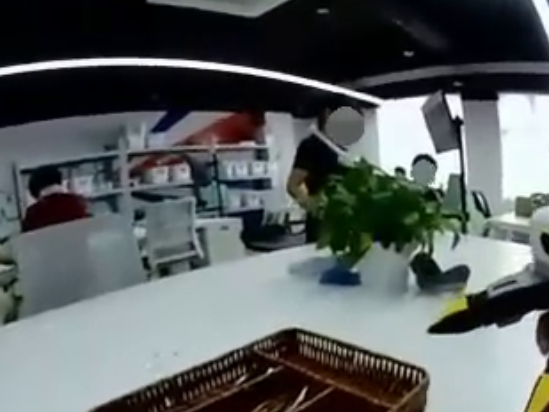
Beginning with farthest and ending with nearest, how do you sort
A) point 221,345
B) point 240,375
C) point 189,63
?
point 189,63 → point 221,345 → point 240,375

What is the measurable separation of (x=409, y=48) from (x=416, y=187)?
4043mm

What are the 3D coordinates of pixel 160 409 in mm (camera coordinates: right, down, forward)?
(-143, 248, 402)

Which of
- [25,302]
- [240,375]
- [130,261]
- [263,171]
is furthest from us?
[263,171]

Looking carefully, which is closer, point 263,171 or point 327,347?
point 327,347

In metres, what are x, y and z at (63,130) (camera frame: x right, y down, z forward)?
(-2.518, -1.109, 4.098)

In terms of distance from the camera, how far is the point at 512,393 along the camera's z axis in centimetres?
40.8

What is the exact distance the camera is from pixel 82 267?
114.3 cm

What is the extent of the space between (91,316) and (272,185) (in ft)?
14.824

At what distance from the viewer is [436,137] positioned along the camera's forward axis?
237.5cm

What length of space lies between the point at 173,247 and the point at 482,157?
14.271 feet

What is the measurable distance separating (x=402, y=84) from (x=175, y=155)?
340.4cm

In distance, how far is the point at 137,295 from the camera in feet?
3.315

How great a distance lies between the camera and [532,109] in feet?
13.715

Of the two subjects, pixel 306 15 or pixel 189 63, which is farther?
pixel 189 63

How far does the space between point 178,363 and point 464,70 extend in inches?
205.87

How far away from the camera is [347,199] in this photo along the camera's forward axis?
0.905 m

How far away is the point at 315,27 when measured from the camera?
364.0 cm

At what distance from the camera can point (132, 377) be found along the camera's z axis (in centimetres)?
52.9

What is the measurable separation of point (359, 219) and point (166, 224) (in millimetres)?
2343

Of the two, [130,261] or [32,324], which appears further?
[130,261]

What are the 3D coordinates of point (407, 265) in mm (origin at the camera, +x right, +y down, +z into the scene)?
(342, 136, 915)

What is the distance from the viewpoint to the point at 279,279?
1.074 meters
